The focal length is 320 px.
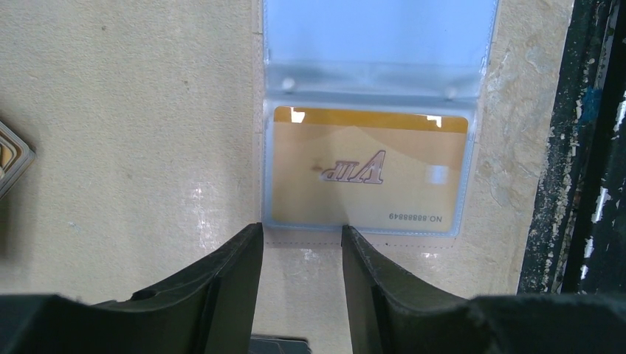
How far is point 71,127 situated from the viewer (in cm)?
15.3

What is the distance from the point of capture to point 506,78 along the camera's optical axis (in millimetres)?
142

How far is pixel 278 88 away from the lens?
0.476ft

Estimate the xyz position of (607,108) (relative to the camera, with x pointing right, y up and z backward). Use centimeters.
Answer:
(13.4, 3.3, -14.5)

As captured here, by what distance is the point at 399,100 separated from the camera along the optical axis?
5.64 inches

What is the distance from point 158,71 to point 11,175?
90mm

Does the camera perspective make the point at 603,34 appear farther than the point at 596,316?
Yes

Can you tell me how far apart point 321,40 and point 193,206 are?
0.102 meters

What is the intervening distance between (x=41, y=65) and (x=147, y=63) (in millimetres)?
50

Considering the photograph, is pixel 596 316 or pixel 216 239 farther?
pixel 216 239

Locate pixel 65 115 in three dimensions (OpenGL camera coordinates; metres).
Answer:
(-0.122, 0.031, -0.151)

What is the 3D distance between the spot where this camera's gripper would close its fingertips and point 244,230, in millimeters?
28

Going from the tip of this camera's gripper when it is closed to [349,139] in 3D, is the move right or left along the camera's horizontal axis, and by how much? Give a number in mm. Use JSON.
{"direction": "right", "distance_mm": 23}

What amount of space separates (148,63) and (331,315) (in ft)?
0.519

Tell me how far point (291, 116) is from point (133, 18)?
82 millimetres

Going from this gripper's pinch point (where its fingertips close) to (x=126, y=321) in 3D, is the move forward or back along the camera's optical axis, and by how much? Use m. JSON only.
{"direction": "back", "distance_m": 0.105}

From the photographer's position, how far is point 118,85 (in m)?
0.147

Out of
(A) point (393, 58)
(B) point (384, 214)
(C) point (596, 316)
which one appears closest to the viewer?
(C) point (596, 316)

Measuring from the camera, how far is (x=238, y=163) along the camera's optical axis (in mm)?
155

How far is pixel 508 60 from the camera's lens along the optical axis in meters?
0.140

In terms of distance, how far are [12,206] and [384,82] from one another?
0.200 m

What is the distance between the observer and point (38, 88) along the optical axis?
0.487 feet

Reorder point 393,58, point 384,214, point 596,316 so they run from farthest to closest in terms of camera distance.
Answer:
point 384,214 → point 393,58 → point 596,316

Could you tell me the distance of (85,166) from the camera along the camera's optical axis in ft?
0.518

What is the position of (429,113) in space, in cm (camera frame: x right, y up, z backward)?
(5.1, 3.0, -14.4)

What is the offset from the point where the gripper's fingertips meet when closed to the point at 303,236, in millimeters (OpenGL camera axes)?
(0, -5, -16)

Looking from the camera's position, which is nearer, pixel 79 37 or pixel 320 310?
pixel 79 37
